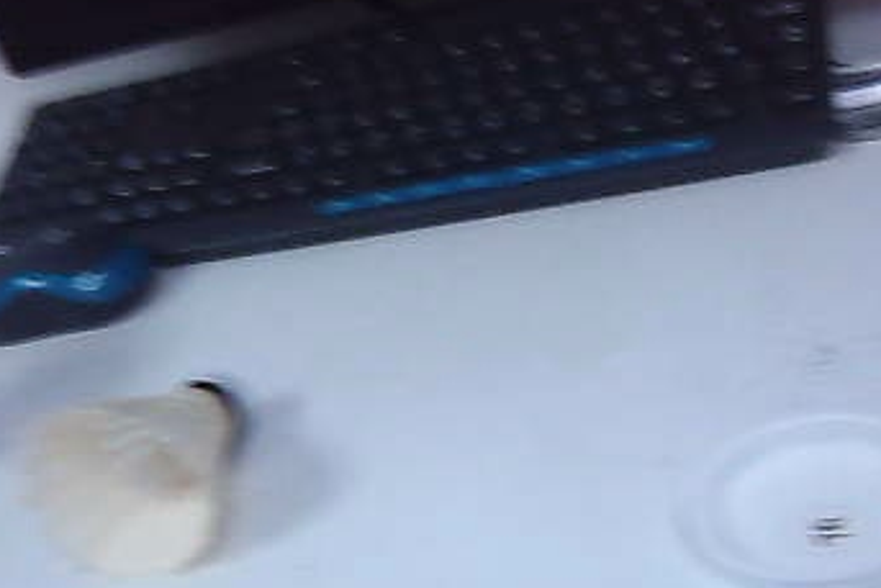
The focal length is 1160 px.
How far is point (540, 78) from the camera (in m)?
0.543
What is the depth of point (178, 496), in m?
0.386
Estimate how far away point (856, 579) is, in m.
0.292
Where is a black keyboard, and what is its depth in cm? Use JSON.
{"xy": [645, 70], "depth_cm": 52.3}
